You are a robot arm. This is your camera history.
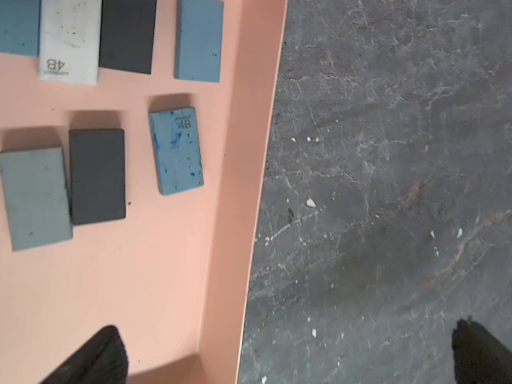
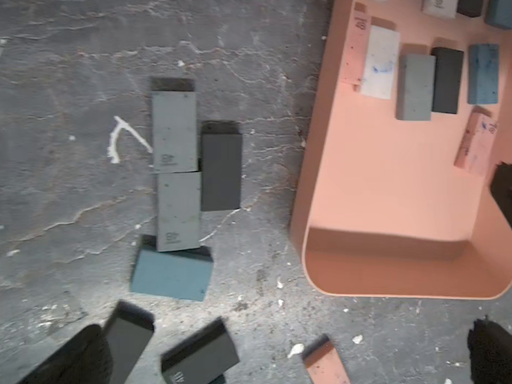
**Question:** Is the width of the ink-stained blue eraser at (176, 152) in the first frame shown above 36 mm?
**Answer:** No

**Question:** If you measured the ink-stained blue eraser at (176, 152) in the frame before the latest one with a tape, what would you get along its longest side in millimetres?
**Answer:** About 43 mm

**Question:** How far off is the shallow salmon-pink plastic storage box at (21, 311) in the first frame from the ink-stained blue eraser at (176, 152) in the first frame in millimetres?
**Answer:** About 105 mm

